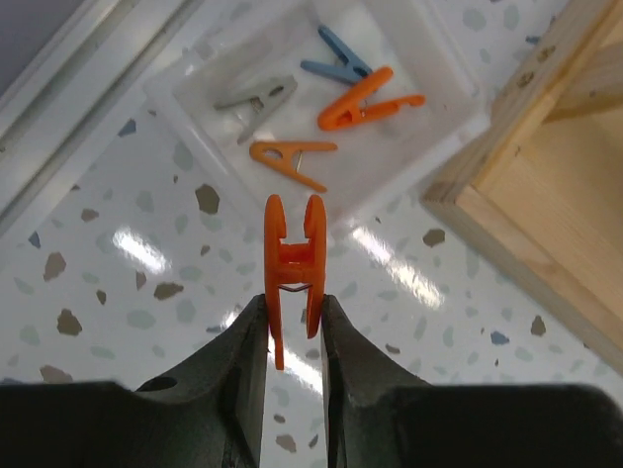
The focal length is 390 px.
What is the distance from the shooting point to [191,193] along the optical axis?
268 millimetres

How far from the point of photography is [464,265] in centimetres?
30.9

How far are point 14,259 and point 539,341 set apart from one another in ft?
1.351

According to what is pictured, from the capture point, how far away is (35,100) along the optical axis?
26.0cm

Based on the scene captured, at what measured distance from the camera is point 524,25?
0.290 m

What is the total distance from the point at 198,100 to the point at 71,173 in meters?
0.111

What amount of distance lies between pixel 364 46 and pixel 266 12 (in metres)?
0.105

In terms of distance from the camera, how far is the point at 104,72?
263 millimetres

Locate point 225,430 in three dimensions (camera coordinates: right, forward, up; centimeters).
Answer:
(-1.5, 6.8, -3.5)

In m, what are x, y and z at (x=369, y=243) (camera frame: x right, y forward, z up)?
(0.044, 0.294, -0.008)

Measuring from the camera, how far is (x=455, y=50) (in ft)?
0.797

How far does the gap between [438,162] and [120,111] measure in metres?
0.210

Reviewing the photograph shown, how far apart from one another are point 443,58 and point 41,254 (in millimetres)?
292

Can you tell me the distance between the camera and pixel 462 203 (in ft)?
0.803

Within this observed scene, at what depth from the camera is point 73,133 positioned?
260mm

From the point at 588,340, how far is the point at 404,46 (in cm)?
28.6

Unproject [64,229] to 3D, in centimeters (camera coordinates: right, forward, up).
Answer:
(-16.4, 25.8, 0.3)

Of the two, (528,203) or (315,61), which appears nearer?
(315,61)

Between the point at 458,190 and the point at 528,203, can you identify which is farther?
the point at 528,203

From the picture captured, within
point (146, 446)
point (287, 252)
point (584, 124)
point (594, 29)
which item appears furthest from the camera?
point (584, 124)

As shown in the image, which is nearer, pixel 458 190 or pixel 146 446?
pixel 146 446

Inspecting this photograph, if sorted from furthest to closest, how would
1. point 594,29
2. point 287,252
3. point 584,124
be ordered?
point 584,124 → point 594,29 → point 287,252

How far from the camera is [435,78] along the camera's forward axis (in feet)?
0.845
